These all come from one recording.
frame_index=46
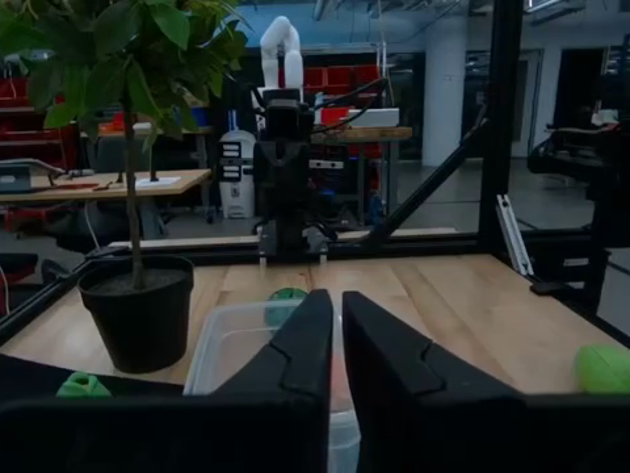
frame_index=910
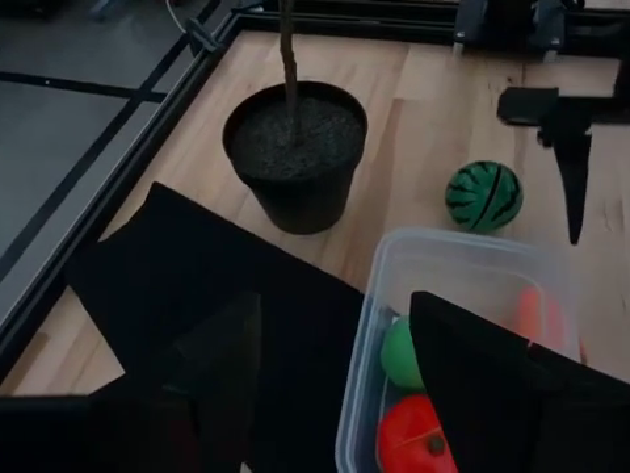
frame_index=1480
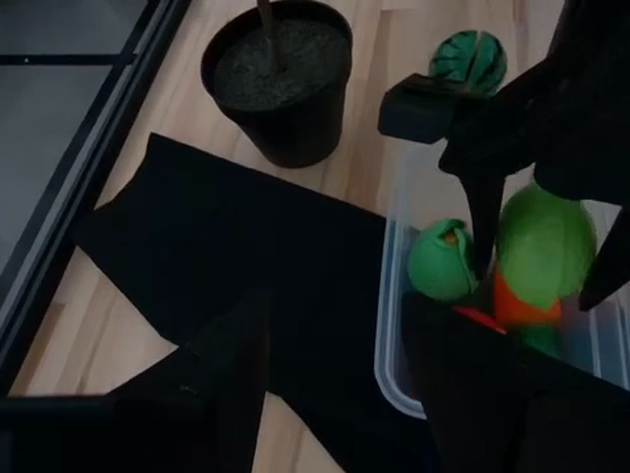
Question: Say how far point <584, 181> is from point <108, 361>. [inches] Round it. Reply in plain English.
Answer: A string stretched from point <584, 181> to point <108, 361> would measure 14 inches.

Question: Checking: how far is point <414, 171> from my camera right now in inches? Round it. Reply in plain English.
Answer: Relative to the camera, point <414, 171> sits at a depth of 12 inches.

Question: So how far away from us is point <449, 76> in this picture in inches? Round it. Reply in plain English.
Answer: Point <449, 76> lies at roughly 14 inches from the camera.

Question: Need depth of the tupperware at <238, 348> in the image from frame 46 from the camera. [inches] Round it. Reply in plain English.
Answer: In camera coordinates, the tupperware at <238, 348> in the image from frame 46 has a depth of 16 inches.

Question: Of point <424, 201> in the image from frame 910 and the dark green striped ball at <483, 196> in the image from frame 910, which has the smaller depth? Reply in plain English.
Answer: From the camera's viewpoint, the closer of point <424, 201> in the image from frame 910 and the dark green striped ball at <483, 196> in the image from frame 910 is the dark green striped ball at <483, 196> in the image from frame 910.

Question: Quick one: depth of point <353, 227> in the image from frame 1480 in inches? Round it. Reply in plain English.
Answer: Point <353, 227> in the image from frame 1480 sits 14 inches from the camera.

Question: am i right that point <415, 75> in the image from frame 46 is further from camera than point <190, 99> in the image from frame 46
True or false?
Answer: True.

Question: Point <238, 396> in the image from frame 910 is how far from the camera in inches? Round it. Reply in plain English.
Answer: The camera sees point <238, 396> in the image from frame 910 at a depth of 3 inches.

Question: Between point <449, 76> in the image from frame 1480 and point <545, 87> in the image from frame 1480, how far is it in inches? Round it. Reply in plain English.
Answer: The real-world distance between point <545, 87> in the image from frame 1480 and point <449, 76> in the image from frame 1480 is approximately 8 inches.

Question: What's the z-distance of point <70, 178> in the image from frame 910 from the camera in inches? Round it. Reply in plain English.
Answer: The image puts point <70, 178> in the image from frame 910 at a depth of 69 inches.

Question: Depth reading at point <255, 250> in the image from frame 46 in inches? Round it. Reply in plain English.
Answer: Along the camera's viewing axis, point <255, 250> in the image from frame 46 is 33 inches out.

